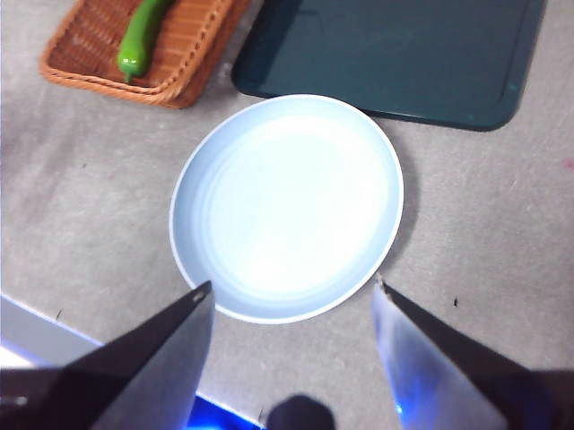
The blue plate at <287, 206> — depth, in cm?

Estimated at 35 centimetres.

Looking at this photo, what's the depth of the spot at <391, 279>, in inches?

It's 12 inches away.

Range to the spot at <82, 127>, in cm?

It's 46 centimetres away.

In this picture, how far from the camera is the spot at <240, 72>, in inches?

16 inches.

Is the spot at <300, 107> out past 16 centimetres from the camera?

yep

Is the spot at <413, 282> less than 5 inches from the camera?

nope

